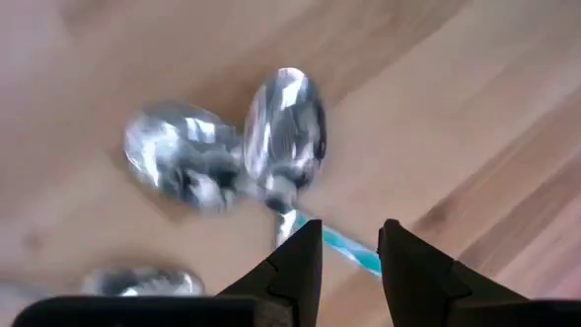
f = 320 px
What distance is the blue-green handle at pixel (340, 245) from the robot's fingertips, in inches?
Roughly 3.1in.
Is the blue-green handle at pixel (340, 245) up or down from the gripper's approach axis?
Down.
